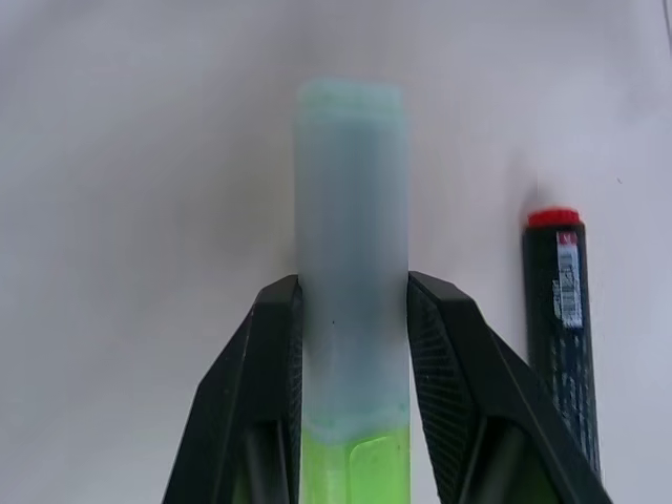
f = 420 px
Find the distance between the spot at (x=333, y=200) and the camera. Use a full sentence.
From where the picture was taken, the spot at (x=333, y=200) is about 8.6 centimeters away.

Which is further off, the spot at (x=444, y=291) or the spot at (x=507, y=183)? Use a full sentence.
As for the spot at (x=444, y=291) and the spot at (x=507, y=183), the farther away is the spot at (x=507, y=183).

Camera-to-spot at (x=373, y=149) range? Use a full sentence.
The distance between the lens and the spot at (x=373, y=149) is 8.6 centimeters.

Between the spot at (x=333, y=200) and the spot at (x=507, y=183), what's the distance? Use a full sentence.
Taking depth into account, the spot at (x=333, y=200) and the spot at (x=507, y=183) are 9.3 centimeters apart.

